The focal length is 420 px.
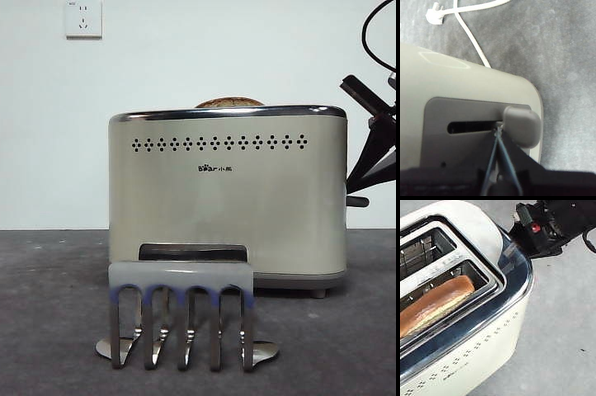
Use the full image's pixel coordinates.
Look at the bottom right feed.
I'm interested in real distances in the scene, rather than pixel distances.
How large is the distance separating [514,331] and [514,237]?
0.113 m

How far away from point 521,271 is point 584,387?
21.4cm

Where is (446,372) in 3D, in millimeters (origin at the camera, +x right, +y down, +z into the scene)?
(-51, 73, 405)

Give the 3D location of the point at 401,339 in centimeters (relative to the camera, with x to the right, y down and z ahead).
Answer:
(-8.5, 3.7, 36.5)

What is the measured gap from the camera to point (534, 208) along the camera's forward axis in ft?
1.541

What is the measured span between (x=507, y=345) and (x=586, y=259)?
0.808ft

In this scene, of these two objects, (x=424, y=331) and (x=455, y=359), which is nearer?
(x=424, y=331)

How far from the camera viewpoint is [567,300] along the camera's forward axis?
623 millimetres

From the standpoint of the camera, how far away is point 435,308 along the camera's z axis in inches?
15.00

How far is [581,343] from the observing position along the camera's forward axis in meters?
0.587

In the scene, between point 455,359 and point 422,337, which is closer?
point 422,337

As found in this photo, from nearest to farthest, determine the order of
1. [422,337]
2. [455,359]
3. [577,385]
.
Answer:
1. [422,337]
2. [455,359]
3. [577,385]

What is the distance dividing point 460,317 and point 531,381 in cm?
20.5

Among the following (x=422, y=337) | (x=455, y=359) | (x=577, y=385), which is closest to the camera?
(x=422, y=337)

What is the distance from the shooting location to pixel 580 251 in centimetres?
67.4

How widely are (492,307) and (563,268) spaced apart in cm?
28.3

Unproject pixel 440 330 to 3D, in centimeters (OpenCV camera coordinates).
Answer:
(-5.3, 2.9, 37.5)

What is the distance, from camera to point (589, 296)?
630 mm

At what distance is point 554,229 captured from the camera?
46.4 centimetres

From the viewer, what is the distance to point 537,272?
2.119ft

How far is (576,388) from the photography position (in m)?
0.550

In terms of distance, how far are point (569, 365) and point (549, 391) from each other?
0.159ft
